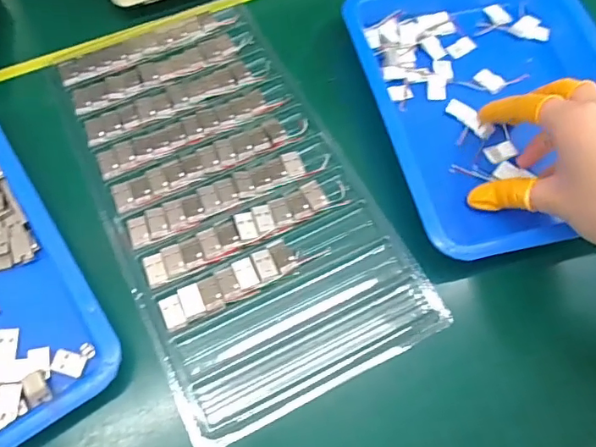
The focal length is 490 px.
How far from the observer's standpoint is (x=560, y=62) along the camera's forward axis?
396 millimetres

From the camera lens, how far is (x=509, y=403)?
0.972ft

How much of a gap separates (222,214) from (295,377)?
0.11 metres

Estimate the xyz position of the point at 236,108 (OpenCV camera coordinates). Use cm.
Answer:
(-4.4, -8.1, 34.6)

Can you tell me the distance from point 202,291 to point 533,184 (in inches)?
8.02

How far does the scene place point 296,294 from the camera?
11.83 inches

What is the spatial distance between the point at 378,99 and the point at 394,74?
0.04 m

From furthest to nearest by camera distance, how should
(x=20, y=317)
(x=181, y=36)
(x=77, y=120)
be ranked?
(x=181, y=36) > (x=77, y=120) > (x=20, y=317)

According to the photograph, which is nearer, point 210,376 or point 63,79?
point 210,376

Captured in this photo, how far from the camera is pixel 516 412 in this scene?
0.966 feet

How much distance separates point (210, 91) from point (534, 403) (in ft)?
0.92

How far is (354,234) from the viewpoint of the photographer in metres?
0.32

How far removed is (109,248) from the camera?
303 millimetres

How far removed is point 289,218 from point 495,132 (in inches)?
6.34

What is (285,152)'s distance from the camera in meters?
0.34

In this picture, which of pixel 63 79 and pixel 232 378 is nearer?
pixel 232 378

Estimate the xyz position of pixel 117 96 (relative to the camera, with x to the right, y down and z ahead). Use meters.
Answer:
(-0.130, -0.091, 0.341)

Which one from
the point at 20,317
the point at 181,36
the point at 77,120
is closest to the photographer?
the point at 20,317

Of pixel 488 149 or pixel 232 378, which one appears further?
pixel 488 149

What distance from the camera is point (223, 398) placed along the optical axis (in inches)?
10.82

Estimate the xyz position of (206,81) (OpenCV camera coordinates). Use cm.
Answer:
(-6.7, -10.3, 35.1)

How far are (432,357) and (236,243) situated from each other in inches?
5.28

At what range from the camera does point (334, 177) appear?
0.33 meters
